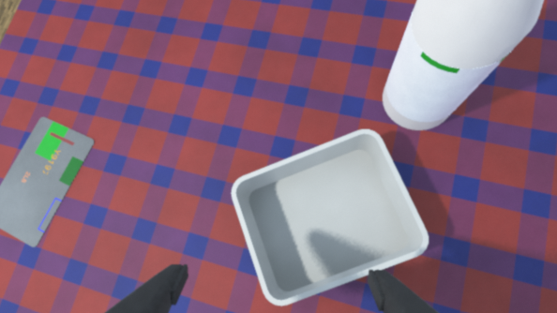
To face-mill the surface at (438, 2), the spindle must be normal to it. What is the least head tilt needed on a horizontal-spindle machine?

Around 20 deg

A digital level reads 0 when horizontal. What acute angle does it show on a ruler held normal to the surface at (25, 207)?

Around 90 deg

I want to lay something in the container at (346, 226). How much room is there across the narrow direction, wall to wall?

Around 6.7 centimeters

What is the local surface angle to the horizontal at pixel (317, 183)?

Around 0 deg

